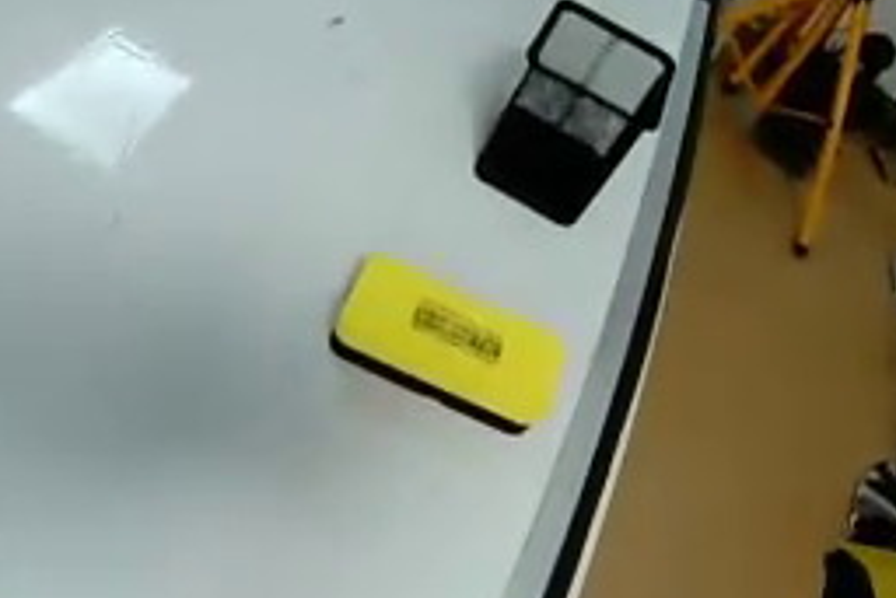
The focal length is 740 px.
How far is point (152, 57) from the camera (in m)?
0.43
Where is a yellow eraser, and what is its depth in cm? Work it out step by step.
Location: (407, 326)
Endpoints: (349, 299), (553, 392)
Apparent size = √((553 − 349)² + (392 − 299)²) = 224 px
True size ≈ 10.8 cm
Distance = focal length × true size ÷ apparent size = 740 × 10.8 ÷ 224 = 35.7 cm
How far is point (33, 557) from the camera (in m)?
0.26
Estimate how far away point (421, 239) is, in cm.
41.1
